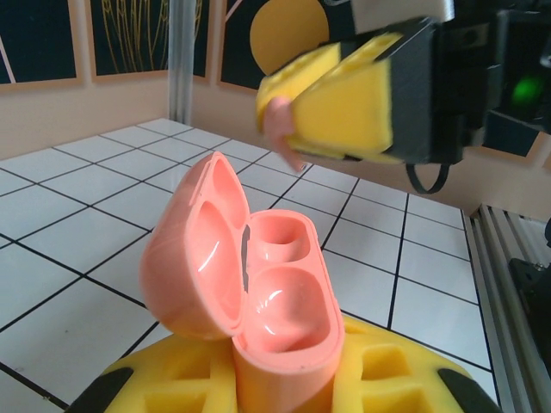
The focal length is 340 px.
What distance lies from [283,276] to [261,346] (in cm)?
1.9

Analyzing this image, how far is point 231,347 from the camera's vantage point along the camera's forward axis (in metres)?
0.068

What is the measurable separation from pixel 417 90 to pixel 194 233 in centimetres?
11.8

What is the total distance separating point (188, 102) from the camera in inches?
33.47

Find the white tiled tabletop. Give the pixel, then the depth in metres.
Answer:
(69, 224), 0.413 metres

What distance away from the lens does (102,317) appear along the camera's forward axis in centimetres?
30.5

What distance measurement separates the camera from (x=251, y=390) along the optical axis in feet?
0.194

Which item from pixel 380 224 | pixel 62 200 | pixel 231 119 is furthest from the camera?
pixel 231 119

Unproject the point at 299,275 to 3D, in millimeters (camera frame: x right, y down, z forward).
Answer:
(6, 16, 79)

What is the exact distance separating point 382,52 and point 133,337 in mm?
286

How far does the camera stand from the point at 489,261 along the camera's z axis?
507 millimetres

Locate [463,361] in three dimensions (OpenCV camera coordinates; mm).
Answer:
(184, 149, 327)

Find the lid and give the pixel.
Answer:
(193,258)

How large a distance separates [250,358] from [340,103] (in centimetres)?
9.9

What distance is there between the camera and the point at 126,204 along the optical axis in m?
0.474

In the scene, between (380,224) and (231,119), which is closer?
(380,224)

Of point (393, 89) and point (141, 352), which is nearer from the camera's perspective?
point (141, 352)

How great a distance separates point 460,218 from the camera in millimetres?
611

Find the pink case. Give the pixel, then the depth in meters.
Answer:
[258, 301], 0.073 meters

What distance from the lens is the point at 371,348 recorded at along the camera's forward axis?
6.8cm
